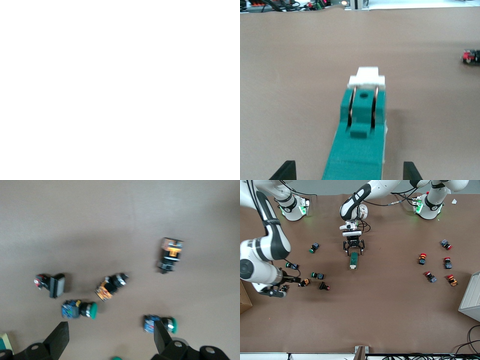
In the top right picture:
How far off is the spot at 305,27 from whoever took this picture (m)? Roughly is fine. It's about 0.52 m away.
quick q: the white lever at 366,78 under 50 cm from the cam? yes
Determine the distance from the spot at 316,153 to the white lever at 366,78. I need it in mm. It's about 95 mm.
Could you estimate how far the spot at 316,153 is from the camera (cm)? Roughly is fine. The spot at 316,153 sits about 19 cm away.
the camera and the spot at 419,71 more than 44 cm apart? no
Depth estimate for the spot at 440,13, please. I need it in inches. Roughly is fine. Estimated at 22 in.
